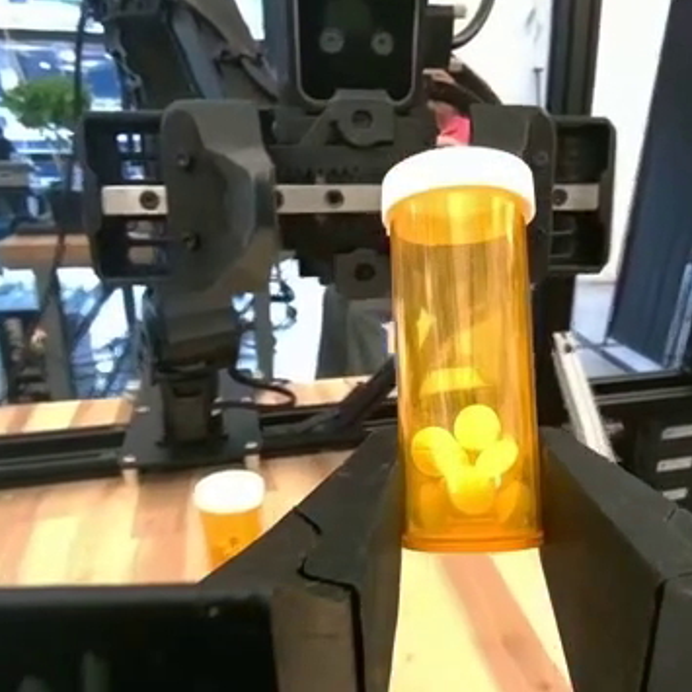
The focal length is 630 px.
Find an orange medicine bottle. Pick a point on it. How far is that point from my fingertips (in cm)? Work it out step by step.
Where the fingertips would meet: pixel (462, 461), depth: about 11.0 cm
Orange medicine bottle: pixel (457, 190), depth: about 9.7 cm
Forward = object depth - fingertip depth = 9.7 - 11.0 = -1.3 cm
Right of the fingertips: about -0.2 cm
Down from the fingertips: about -4.4 cm
Distance = sqrt(forward^2 + right^2 + down^2) = sqrt((-1.3)^2 + (-0.2)^2 + (-4.4)^2) = 4.6 cm
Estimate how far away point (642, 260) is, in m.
3.28
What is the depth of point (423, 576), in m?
0.45
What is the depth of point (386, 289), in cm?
23.7
